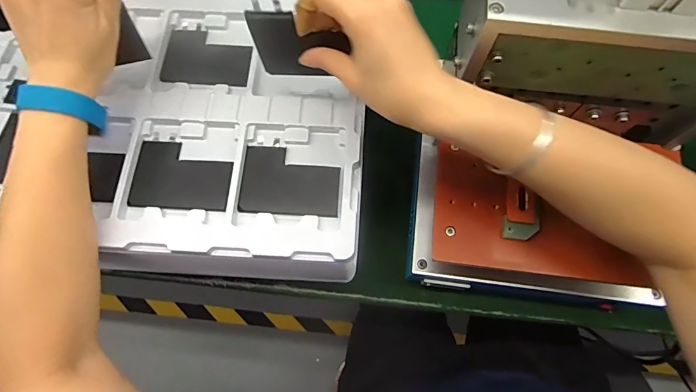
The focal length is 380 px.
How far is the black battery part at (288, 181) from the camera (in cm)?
35.1
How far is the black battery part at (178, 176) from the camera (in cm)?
35.0
